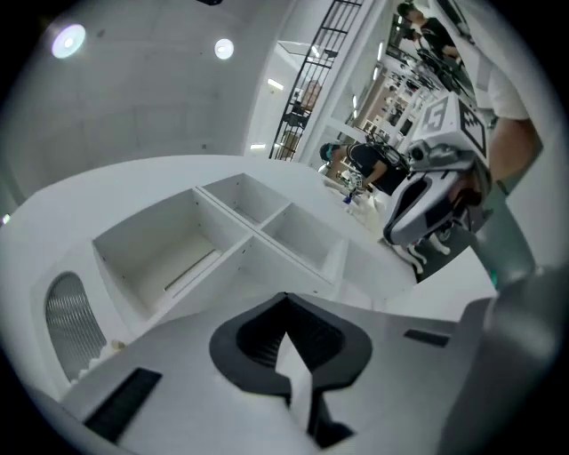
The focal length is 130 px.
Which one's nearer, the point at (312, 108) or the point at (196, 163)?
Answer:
The point at (196, 163).
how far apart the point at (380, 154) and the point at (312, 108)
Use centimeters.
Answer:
Roughly 362.3 cm.
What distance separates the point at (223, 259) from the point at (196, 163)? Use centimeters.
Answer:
Roughly 124.7 cm.
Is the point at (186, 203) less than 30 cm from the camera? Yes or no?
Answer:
No.
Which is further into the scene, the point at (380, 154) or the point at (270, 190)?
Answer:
The point at (380, 154).
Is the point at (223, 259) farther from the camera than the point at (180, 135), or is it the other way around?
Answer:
The point at (180, 135).
